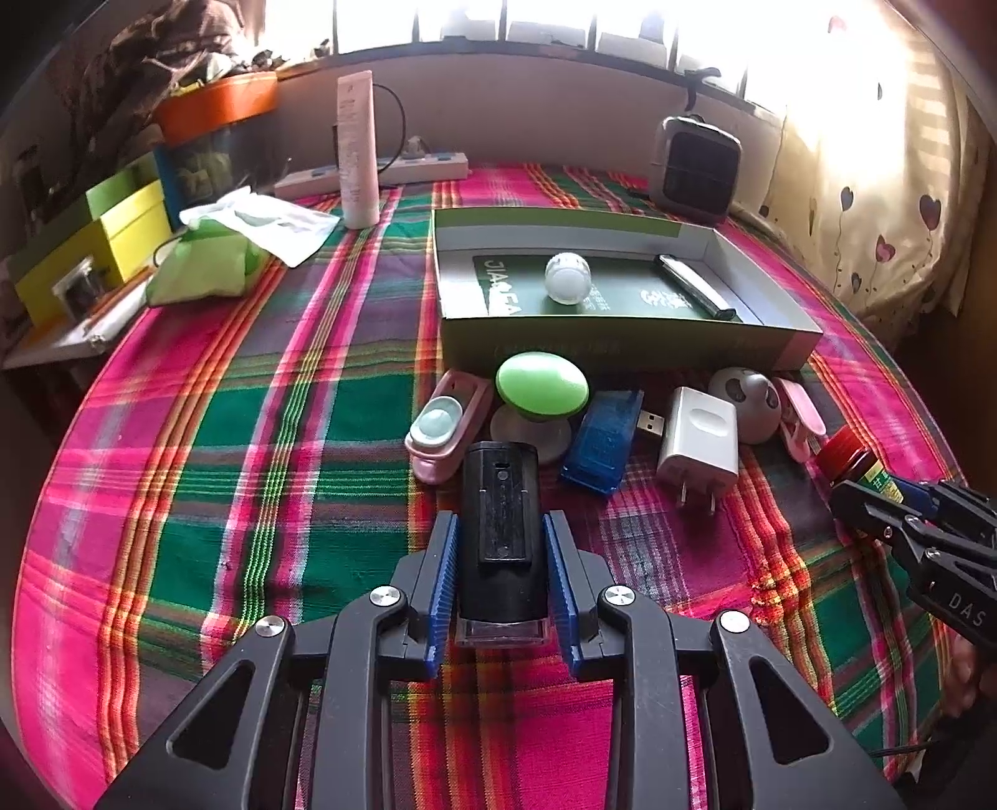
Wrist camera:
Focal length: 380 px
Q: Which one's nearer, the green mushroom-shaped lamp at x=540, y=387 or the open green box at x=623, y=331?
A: The green mushroom-shaped lamp
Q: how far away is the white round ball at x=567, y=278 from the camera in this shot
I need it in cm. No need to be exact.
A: 20 cm
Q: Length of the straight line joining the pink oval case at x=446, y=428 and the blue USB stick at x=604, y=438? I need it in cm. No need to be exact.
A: 6 cm
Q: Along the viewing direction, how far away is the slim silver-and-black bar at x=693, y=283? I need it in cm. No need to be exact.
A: 24 cm
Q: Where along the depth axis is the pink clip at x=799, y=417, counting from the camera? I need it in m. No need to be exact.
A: 0.15 m
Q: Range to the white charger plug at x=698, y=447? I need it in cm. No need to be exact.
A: 13 cm
